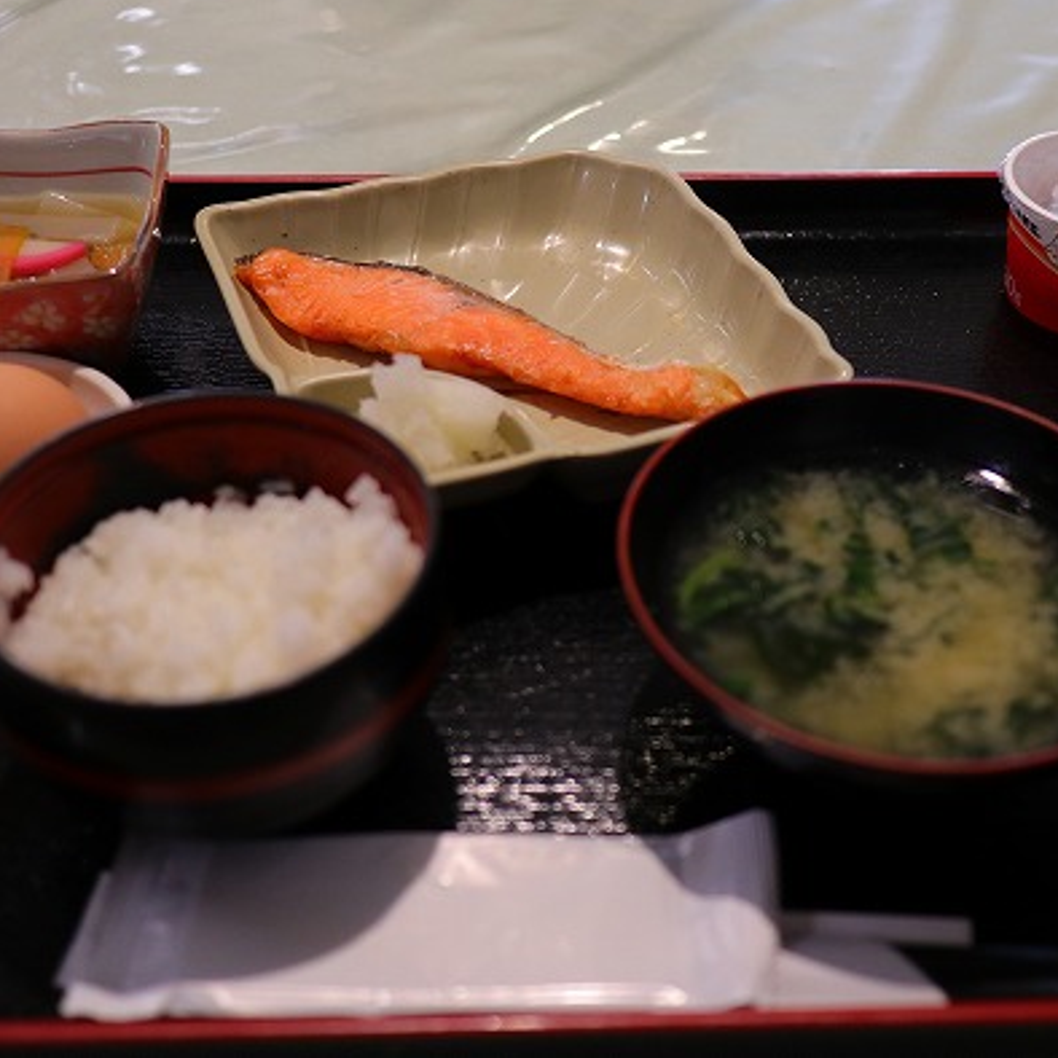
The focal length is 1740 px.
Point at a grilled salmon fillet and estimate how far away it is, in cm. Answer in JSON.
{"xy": [465, 334], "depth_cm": 46.7}
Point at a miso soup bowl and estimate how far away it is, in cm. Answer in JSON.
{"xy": [951, 455], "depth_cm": 39.5}
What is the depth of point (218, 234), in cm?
48.7
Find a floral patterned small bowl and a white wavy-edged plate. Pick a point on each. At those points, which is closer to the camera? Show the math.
Floral patterned small bowl: at (4, 304), depth ≈ 43.3 cm
White wavy-edged plate: at (549, 272), depth ≈ 51.1 cm
Depths: 43.3 < 51.1
Closer: floral patterned small bowl
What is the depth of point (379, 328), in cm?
47.3
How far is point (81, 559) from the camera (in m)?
0.360
